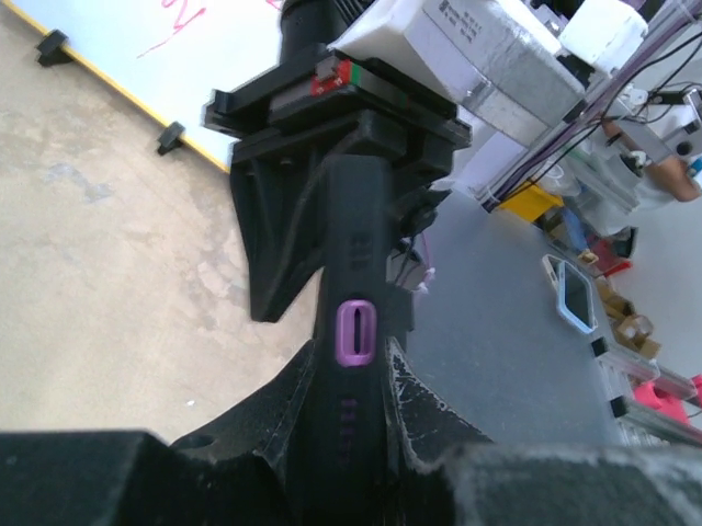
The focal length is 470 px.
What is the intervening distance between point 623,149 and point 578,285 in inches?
28.18

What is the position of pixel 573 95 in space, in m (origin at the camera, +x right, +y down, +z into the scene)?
(0.065, -0.049, 0.134)

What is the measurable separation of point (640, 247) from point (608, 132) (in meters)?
2.288

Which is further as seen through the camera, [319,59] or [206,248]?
[206,248]

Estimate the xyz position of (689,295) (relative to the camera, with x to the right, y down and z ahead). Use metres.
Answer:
(1.771, 0.169, 2.344)

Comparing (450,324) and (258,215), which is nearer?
(258,215)

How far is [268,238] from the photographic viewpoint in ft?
0.731

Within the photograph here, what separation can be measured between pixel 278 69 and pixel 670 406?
36.32 inches

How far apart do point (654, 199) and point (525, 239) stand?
805 millimetres

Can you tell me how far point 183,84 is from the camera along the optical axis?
1.756 feet

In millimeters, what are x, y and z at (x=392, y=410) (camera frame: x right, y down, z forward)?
(8, 27, 87)

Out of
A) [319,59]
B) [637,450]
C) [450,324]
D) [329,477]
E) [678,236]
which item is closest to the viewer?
[637,450]

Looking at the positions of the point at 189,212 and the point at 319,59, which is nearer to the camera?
the point at 319,59

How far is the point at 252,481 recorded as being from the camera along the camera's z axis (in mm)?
49

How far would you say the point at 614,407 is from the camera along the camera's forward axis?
0.717 m

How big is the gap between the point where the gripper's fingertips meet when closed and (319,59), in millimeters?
98

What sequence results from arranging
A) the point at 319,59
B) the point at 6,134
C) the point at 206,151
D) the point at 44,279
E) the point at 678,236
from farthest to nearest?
the point at 678,236 → the point at 206,151 → the point at 6,134 → the point at 44,279 → the point at 319,59

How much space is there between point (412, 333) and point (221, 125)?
41.6cm

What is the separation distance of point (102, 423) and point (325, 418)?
338 mm

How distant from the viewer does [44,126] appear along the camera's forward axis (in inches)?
18.97

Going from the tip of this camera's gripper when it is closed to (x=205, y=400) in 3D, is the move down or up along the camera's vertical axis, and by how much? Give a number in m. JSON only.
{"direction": "down", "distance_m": 0.090}

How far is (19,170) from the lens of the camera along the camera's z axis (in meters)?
0.440

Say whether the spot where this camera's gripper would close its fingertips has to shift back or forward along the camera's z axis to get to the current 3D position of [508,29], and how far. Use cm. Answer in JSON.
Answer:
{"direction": "back", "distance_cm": 3.0}

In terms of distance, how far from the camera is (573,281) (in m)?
0.870

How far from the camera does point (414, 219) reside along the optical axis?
0.540 m

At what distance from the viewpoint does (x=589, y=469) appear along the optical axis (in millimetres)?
31

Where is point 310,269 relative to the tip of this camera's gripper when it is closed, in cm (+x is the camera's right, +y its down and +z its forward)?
(-1.9, -2.4, 6.9)
